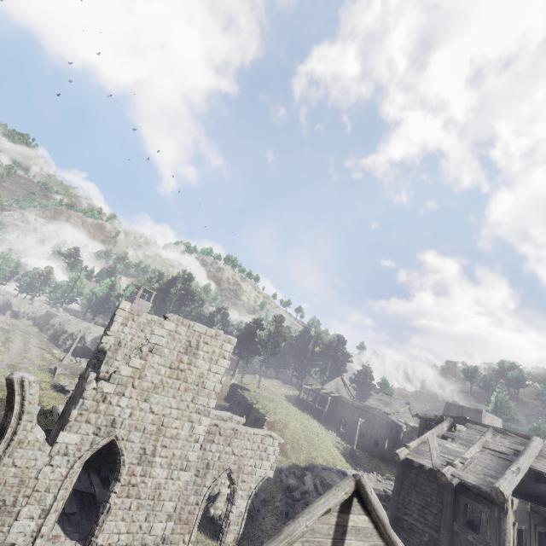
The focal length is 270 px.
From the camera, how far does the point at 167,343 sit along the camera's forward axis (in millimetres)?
13578

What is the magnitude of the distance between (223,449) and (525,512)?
1504cm

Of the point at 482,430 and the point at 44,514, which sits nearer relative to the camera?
the point at 44,514

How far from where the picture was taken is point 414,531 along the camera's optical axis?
46.1 ft

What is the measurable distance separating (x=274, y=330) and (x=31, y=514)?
43712 mm

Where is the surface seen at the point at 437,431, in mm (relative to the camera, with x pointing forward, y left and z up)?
(17797, -10706, -10317)

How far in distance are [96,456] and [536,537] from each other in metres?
23.0

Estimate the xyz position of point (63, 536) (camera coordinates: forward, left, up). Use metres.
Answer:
(11.31, 8.68, -10.91)

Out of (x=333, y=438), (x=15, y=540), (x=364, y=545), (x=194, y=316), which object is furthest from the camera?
(x=194, y=316)

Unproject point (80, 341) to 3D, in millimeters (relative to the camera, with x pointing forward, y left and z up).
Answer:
(41906, 29531, -10542)

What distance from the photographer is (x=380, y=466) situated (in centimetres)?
3478

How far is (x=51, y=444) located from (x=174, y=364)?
5.35m

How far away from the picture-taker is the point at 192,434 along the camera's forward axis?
1364cm

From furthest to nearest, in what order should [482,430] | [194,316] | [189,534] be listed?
[194,316] > [482,430] > [189,534]

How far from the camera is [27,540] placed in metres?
6.77

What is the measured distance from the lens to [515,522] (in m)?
12.1

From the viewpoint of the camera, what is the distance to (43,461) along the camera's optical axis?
10539mm

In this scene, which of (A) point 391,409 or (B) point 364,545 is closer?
(B) point 364,545

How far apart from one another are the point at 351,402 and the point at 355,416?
2.32 meters

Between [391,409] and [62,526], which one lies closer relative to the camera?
[62,526]

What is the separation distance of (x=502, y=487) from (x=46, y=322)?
2665 inches

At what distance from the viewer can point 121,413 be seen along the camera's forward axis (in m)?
12.1

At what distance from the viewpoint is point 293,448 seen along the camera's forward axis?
26.8 meters
